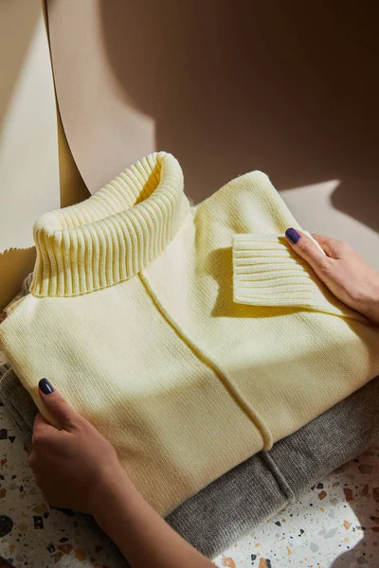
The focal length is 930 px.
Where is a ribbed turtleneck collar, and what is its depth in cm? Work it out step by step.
Location: (110, 230)
Edges: (30, 289), (182, 177)
Apparent size = sqrt((182 - 30)**2 + (289 - 177)**2) = 189 px
True size ~ 19.5 cm
Distance from the camera = focal length * true size / apparent size = 930 * 19.5 / 189 = 96.0 cm
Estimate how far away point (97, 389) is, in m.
0.890
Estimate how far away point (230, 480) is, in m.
0.887
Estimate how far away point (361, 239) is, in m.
1.099
